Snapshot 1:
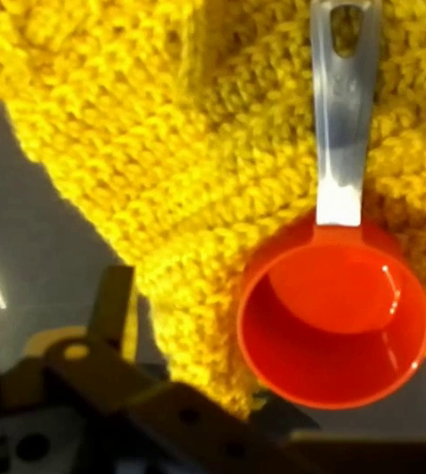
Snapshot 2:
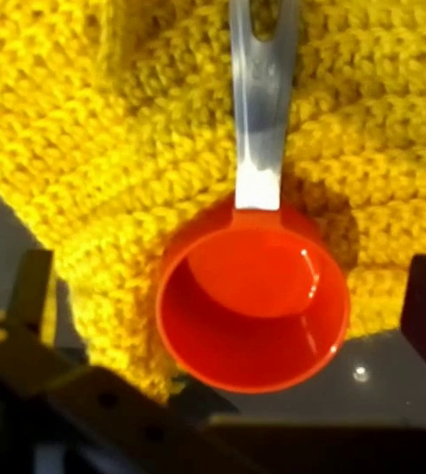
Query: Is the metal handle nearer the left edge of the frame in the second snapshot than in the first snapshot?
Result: Yes.
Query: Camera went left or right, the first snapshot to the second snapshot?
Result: Right.
